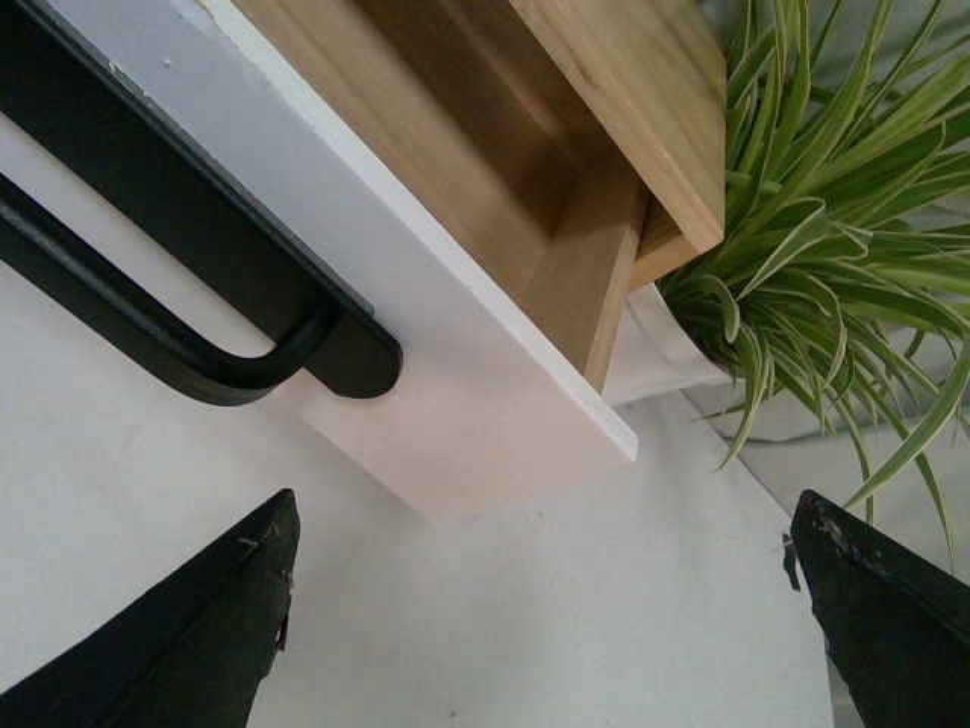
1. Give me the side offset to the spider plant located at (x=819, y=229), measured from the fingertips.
14.3 centimeters right
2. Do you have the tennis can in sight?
nope
